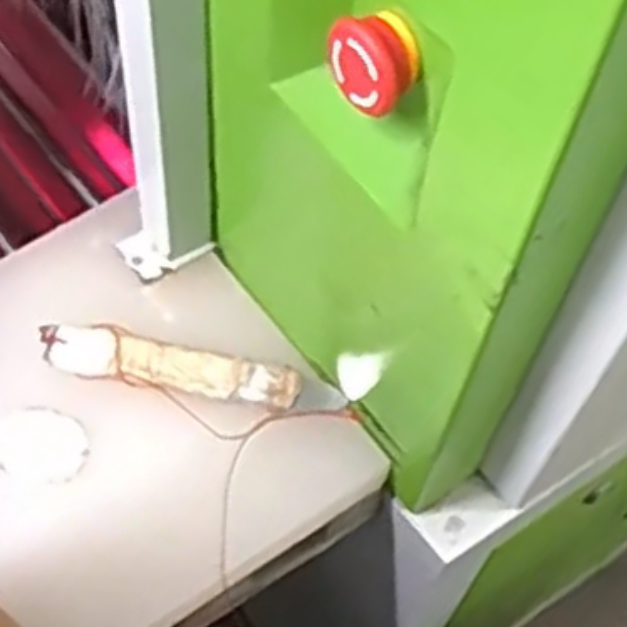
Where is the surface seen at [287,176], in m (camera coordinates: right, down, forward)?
(-0.016, -0.077, 0.646)

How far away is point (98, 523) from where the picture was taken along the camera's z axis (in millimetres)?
559

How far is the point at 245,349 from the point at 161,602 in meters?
0.150

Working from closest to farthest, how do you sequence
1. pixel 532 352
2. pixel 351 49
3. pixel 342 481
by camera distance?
pixel 351 49
pixel 532 352
pixel 342 481

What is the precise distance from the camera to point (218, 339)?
61.8cm

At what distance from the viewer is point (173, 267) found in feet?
2.123

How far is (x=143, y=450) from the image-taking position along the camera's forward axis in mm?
579

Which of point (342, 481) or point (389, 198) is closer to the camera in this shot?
point (389, 198)

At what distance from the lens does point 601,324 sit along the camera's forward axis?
0.467m

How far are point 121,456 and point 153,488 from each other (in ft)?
0.089

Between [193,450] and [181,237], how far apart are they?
4.89 inches

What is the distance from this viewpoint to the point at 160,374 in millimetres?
598

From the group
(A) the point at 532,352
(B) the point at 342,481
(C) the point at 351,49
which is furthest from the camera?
(B) the point at 342,481

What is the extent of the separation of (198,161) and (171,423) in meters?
0.139

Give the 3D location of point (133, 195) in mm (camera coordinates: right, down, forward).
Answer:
(-108, -70, 658)

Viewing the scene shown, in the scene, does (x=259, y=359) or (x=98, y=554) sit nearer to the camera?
(x=98, y=554)

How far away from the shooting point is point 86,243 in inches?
25.55

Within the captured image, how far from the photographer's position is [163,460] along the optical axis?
0.575 meters

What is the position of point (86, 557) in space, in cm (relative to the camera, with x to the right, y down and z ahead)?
(-11.7, 12.5, 54.8)

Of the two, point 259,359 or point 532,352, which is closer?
point 532,352

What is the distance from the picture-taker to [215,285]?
2.098ft

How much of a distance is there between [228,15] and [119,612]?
291mm

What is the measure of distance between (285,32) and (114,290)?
0.702 feet
